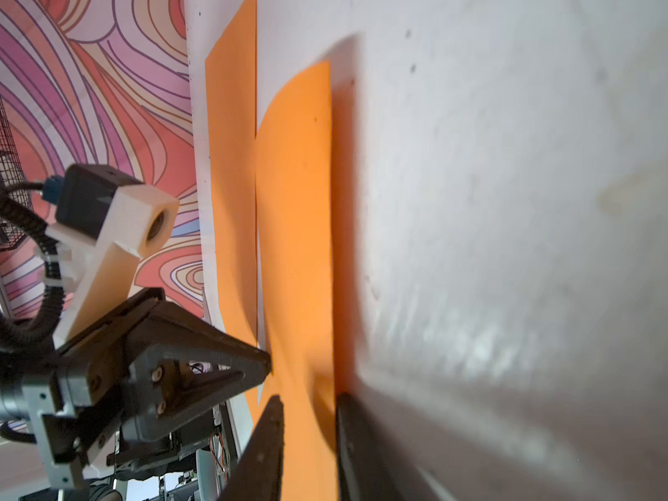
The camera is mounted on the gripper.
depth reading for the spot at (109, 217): 136 mm
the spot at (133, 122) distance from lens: 516 mm
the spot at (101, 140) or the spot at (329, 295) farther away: the spot at (101, 140)
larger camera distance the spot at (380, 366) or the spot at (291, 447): the spot at (291, 447)
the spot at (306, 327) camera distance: 114 mm
